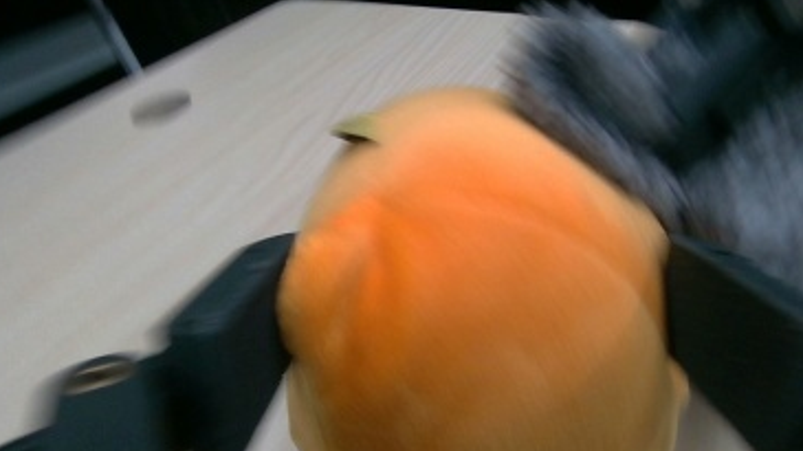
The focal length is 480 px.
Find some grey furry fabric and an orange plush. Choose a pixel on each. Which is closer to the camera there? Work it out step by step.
Grey furry fabric: pixel (793, 199), depth ≈ 10.9 cm
Orange plush: pixel (485, 377), depth ≈ 7.7 cm
Compare the depths: 7.7 < 10.9
Closer: orange plush
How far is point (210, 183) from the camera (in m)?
0.309
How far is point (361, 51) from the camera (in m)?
0.432
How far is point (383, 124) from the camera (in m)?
0.095
